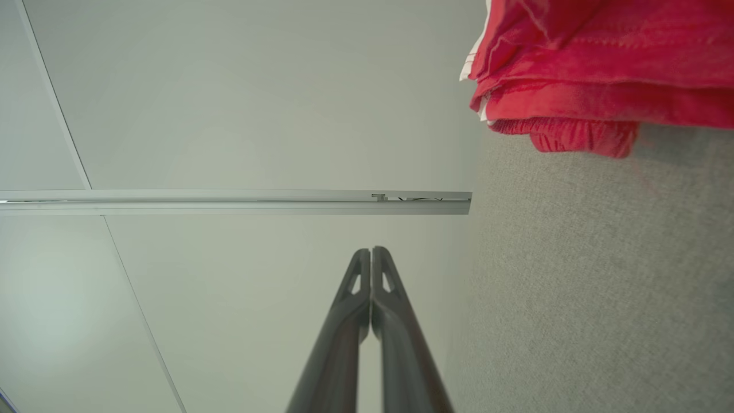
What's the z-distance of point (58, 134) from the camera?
69.1 centimetres
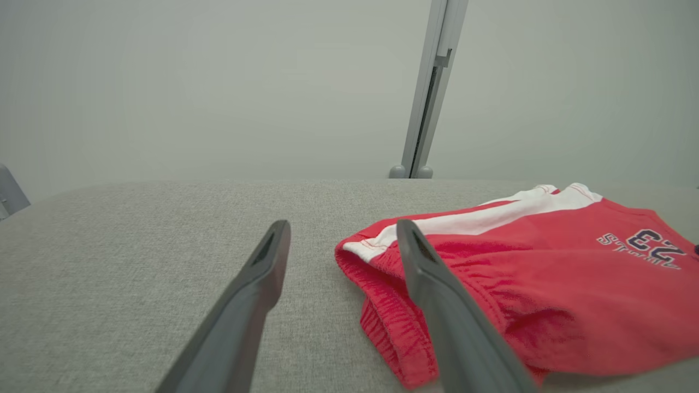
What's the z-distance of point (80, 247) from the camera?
21.0 centimetres
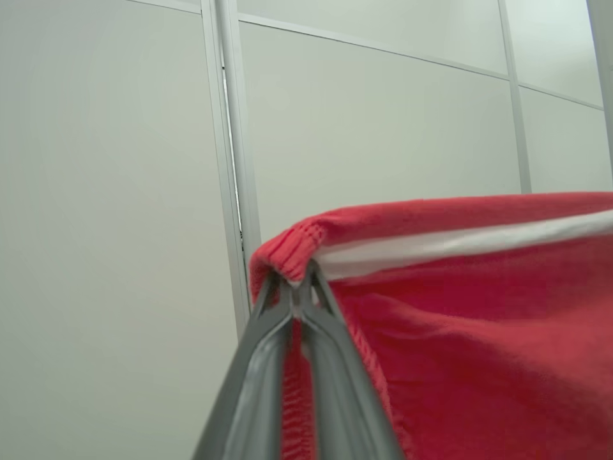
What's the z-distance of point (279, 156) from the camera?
69.2 centimetres
